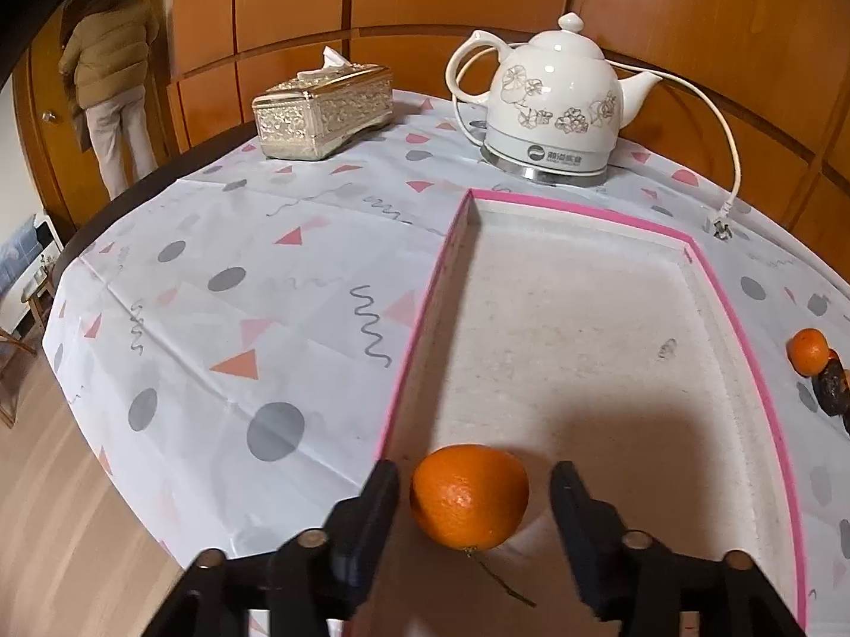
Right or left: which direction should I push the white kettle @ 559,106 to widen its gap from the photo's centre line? right
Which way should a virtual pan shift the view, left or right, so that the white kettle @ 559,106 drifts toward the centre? right
